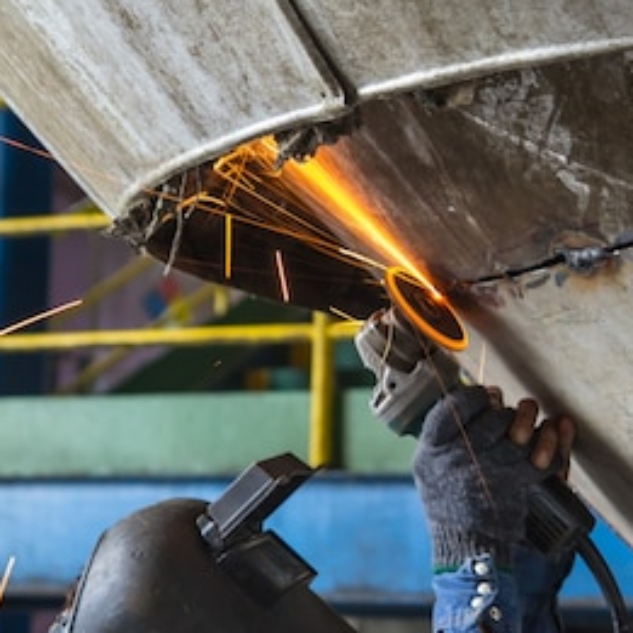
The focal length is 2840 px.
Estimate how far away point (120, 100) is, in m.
2.256
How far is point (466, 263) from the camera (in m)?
2.277
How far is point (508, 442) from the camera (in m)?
2.330
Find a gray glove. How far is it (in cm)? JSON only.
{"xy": [471, 478], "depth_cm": 232.7}
